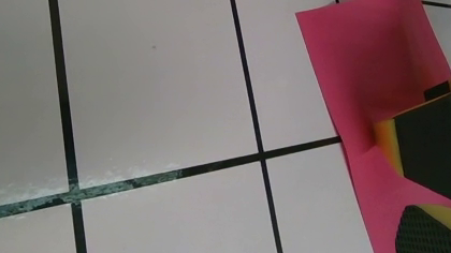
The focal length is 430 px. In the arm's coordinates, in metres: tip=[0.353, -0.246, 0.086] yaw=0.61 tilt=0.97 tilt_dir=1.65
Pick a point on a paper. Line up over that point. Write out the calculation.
Paper: pixel (376, 55)
Where the gripper would land: (63, 218)
Offset right in the image ≈ 0.219 m
Offset up in the image ≈ 0.111 m
Image right, in the arm's axes = (cos(yaw), sin(yaw)) = (cos(0.61), sin(0.61)) = (0.820, 0.573)
Image up, in the arm's axes = (-sin(yaw), cos(yaw)) = (-0.573, 0.820)
Move = offset right × image right + offset up × image up = 0.219 × (0.820, 0.573) + 0.111 × (-0.573, 0.820) = (0.116, 0.217) m
Goal = tip + move = (0.353, -0.246) + (0.116, 0.217) = (0.469, -0.029) m
Distance to move = √(0.116² + 0.217²) = 0.246 m
Lined up before moving (within 0.02 m)? 0.246 ≥ 0.02, so no
